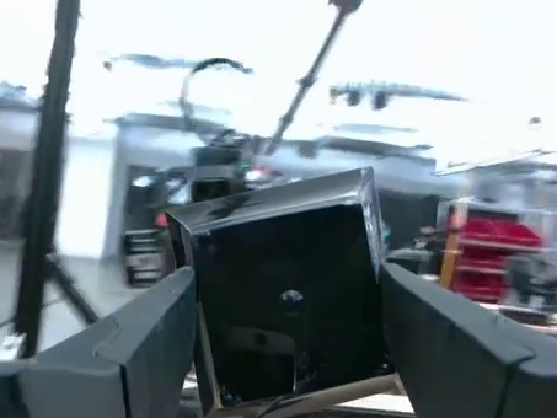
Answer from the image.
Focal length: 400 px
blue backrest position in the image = no blue backrest in this image
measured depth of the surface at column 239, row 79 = 3.83 m
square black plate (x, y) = column 283, row 298
